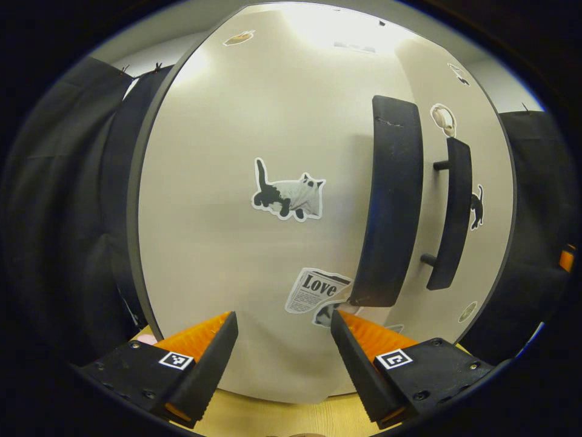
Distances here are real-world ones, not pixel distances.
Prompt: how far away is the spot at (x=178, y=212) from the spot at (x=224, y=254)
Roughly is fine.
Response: approx. 6cm

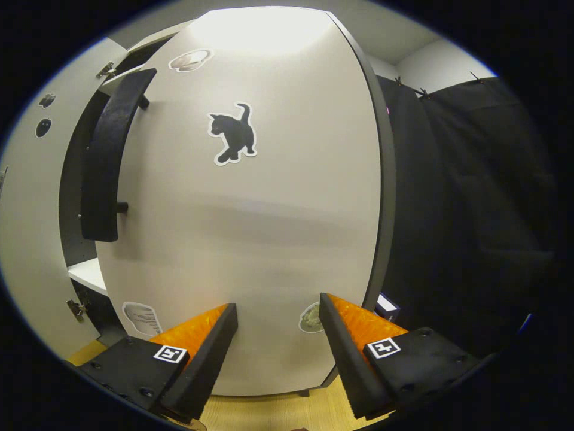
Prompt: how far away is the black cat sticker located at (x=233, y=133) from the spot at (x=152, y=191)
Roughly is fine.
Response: approx. 8cm

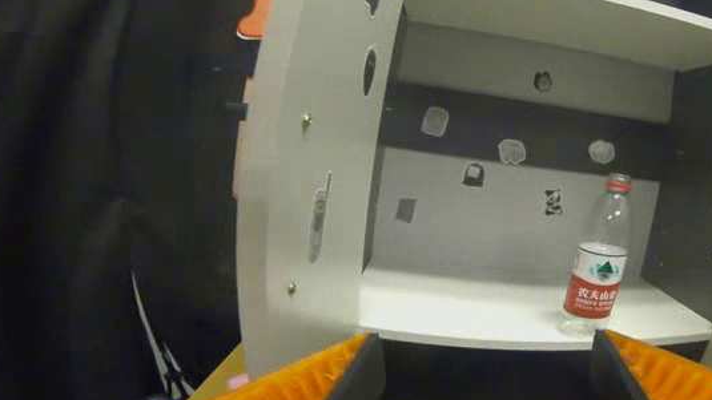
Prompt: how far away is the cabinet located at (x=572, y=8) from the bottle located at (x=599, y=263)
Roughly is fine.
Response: approx. 36cm

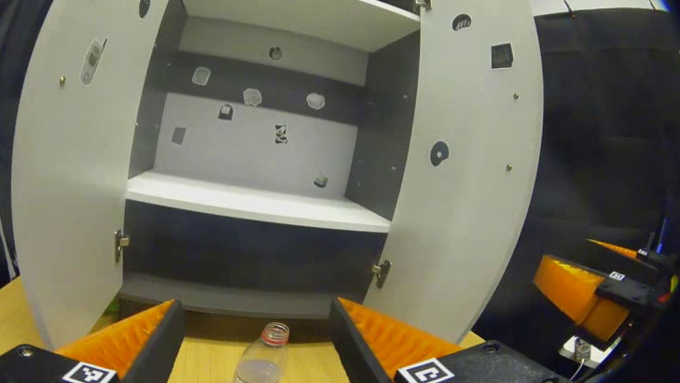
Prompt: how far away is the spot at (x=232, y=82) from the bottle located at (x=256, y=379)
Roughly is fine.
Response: approx. 67cm

